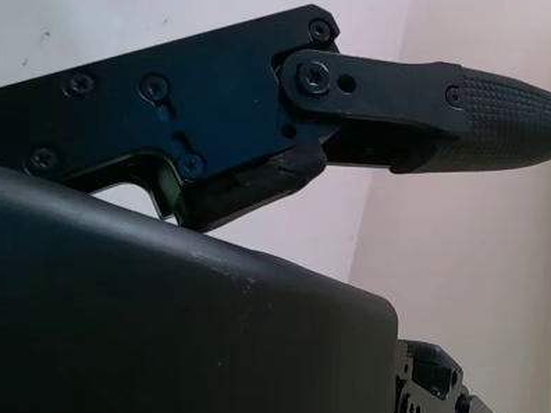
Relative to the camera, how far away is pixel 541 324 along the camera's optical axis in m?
0.607

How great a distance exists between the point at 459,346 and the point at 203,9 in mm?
490

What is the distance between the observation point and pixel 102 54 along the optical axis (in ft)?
0.883

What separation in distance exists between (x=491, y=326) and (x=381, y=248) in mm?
162

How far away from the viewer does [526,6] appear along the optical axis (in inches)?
27.91

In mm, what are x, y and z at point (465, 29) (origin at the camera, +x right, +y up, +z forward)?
(268, 251, 734)

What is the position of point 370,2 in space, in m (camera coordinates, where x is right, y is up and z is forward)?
(0.108, 0.233, 0.600)

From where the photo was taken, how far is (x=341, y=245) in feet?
2.126

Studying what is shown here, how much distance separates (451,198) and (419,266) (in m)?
0.095

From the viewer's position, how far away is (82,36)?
0.844ft

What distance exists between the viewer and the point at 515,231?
63.8 cm

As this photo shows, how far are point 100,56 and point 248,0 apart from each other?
14.8 centimetres

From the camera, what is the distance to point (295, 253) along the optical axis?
0.530 m

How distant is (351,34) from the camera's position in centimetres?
55.5

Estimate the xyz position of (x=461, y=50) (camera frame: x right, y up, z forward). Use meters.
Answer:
(0.260, 0.219, 0.729)

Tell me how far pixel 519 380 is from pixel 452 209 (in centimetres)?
21.3

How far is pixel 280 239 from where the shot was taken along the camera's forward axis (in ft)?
1.625
